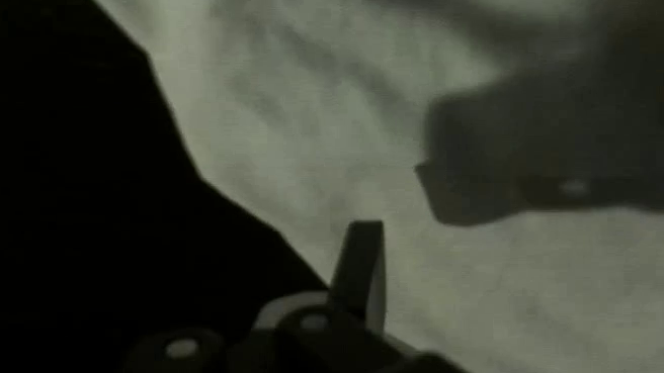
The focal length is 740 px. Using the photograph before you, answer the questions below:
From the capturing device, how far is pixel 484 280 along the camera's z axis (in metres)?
0.194

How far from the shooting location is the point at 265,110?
6.78 inches

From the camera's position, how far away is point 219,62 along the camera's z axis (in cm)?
16.6

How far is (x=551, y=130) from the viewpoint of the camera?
0.159 meters

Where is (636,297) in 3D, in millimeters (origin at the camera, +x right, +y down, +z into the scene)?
(79, 29, 187)

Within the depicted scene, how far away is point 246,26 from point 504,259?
0.282ft

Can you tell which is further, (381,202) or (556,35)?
(381,202)

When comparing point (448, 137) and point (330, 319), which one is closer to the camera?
point (330, 319)

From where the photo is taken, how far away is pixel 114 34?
173 millimetres

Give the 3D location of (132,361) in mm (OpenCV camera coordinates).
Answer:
(-27, 24, 111)

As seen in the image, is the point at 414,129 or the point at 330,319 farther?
the point at 414,129

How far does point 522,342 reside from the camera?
207mm

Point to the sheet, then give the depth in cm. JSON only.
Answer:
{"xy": [305, 83], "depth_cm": 16.5}

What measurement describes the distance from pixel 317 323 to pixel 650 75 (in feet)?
0.282

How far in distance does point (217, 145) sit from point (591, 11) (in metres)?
0.092

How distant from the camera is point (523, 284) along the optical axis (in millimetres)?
192

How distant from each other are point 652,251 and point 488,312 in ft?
0.158

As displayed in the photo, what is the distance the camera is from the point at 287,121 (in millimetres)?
173
